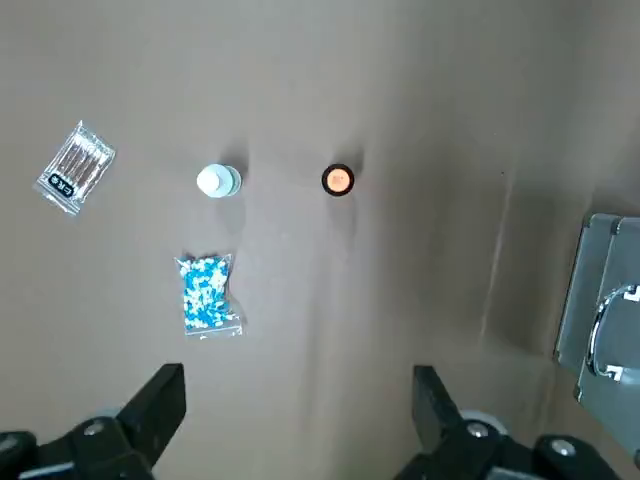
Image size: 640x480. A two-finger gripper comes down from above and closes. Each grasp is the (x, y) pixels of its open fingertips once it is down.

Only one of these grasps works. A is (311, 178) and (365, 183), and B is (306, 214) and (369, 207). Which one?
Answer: A

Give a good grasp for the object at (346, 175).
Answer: [[336, 157], [339, 203]]

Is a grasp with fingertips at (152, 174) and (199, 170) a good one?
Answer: No

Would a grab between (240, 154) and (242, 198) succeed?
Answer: No

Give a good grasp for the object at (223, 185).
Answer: [[212, 201], [213, 160]]

